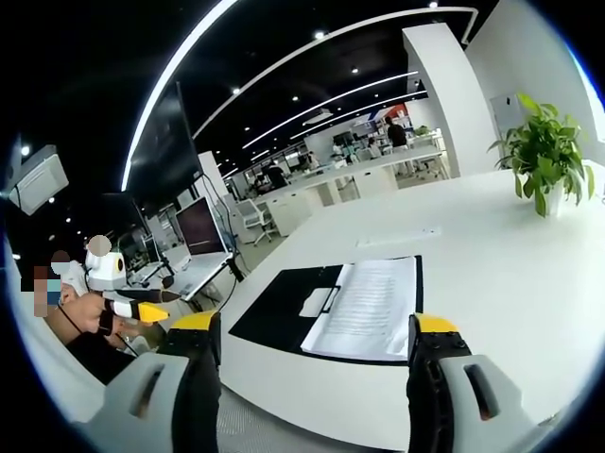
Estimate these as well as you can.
Prompt: How much is the distance from the surface at (373, 219) to the surface at (382, 281) in centimeters? Number only.
Response: 44.1

Prompt: closer to camera: the surface at (427, 360) or the surface at (433, 286)?
Response: surface at (427, 360)

Prompt: How much extra distance from the camera does the surface at (410, 176) have compared with the surface at (361, 188) in centimeters? Number only.
Response: 150.7

Prompt: The surface at (382, 281) or the surface at (373, 219): which one is nearer the camera?
Response: surface at (382, 281)

Prompt: what is distance of the surface at (337, 323) to the camera
(in centimeters) Number only.
Response: 38.2

Prompt: Tell me how far it is between the surface at (433, 286) and the surface at (427, 360). (in centimeters) Number only.
Response: 35.0

